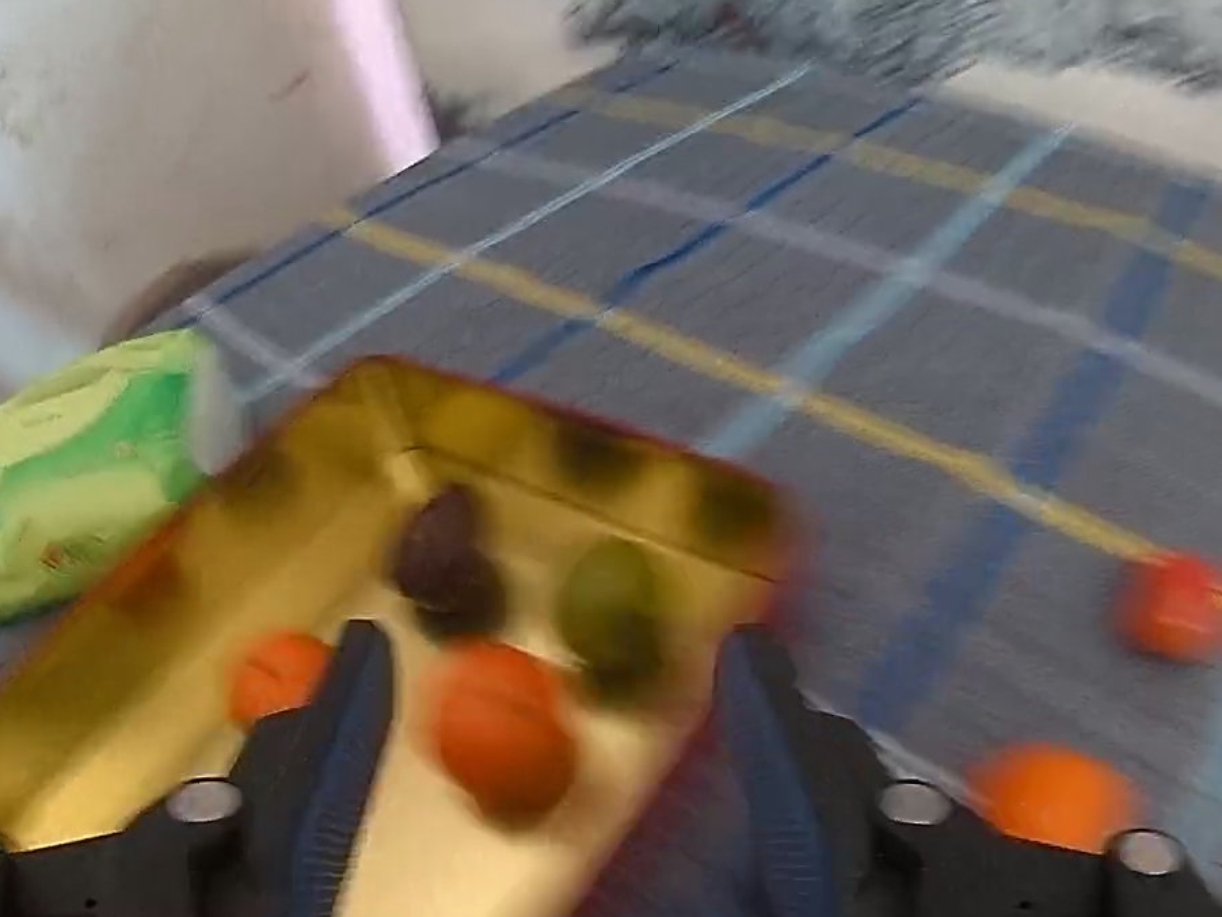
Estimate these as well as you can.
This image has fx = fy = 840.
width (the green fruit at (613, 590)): 0.029 metres
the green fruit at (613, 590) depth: 0.222 metres
